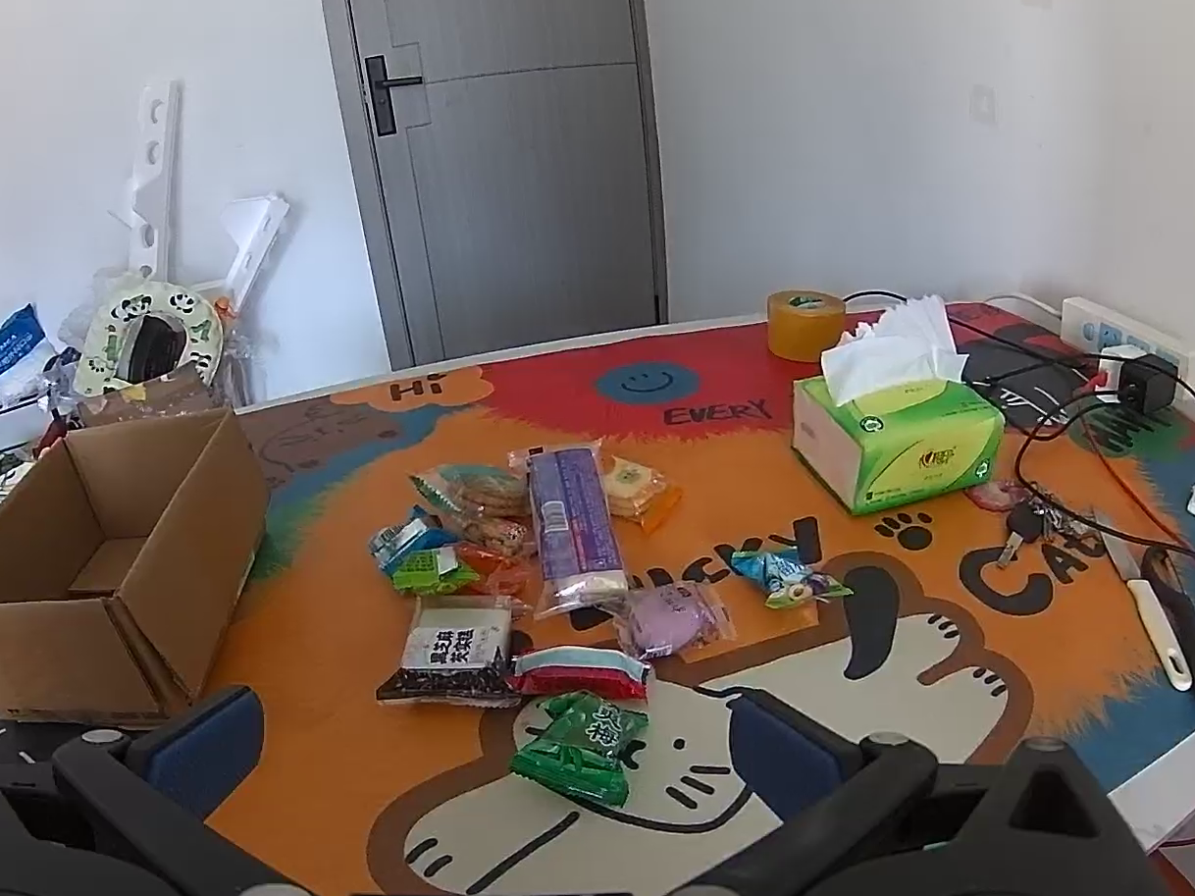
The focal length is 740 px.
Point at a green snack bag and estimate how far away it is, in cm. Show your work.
Location: (577, 759)
Edges: (565, 794), (592, 695)
Apparent span = sqrt((592 - 565)^2 + (794 - 695)^2) = 103 px
Actual span: about 4.4 cm
Distance from the camera = focal length * actual span / apparent span = 740 * 4.4 / 103 = 31.6 cm
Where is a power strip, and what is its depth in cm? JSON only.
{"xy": [1095, 329], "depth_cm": 55.0}
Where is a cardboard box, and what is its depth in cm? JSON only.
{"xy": [91, 604], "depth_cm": 30.3}
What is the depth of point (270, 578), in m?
0.47
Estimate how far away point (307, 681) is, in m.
0.39
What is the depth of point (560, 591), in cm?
39.1
